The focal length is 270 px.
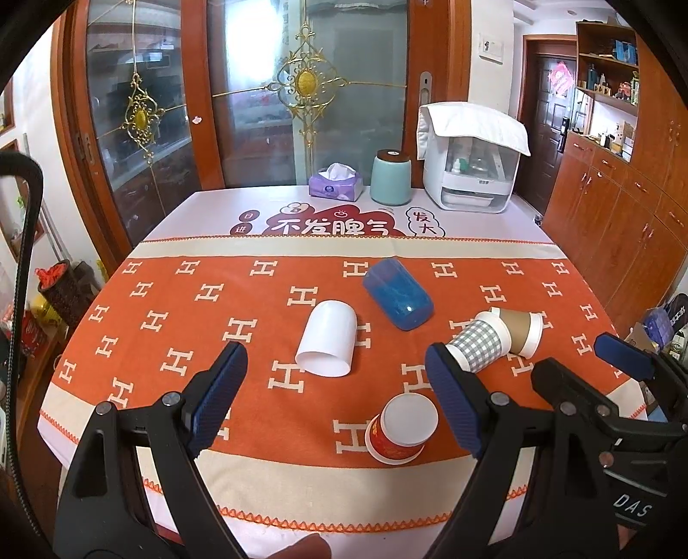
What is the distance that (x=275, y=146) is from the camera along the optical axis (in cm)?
79.0

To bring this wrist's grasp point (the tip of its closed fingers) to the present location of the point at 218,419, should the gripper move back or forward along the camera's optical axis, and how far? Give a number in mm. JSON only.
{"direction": "back", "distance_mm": 51}

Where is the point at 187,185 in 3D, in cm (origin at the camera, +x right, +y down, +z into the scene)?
(-63.6, -36.3, 94.9)

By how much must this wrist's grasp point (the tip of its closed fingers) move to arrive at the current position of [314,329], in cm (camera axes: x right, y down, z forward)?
(-3.0, 3.9, 20.1)

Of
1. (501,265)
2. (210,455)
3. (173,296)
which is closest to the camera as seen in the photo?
(210,455)

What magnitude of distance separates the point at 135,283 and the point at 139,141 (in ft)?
2.26

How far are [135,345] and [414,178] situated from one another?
887 mm

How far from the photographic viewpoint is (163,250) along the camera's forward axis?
55.9cm

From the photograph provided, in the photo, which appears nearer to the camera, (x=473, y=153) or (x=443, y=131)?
(x=443, y=131)

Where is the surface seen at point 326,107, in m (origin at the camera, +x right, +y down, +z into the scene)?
(-0.036, -0.505, 0.709)

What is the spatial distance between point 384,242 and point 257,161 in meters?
0.55

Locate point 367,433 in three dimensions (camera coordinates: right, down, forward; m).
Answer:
(0.035, 0.190, 0.266)

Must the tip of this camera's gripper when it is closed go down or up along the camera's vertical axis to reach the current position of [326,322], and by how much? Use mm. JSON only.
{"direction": "down", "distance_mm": 31}

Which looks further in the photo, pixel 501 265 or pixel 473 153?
pixel 473 153

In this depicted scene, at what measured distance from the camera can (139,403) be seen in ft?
0.89

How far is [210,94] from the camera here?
2.075ft

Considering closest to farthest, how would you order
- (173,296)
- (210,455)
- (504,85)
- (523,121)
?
(210,455) < (173,296) < (504,85) < (523,121)

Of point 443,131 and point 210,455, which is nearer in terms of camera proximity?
point 210,455

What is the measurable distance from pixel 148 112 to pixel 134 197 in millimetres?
754

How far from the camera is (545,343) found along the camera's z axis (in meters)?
0.35

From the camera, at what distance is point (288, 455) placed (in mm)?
248

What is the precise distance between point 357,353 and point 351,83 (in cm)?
74.6

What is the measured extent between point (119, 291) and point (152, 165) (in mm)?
655

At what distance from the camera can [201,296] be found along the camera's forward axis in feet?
1.45

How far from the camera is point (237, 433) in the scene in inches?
10.37

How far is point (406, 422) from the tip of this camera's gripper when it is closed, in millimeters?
151

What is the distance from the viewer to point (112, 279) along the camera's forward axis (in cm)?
47.3
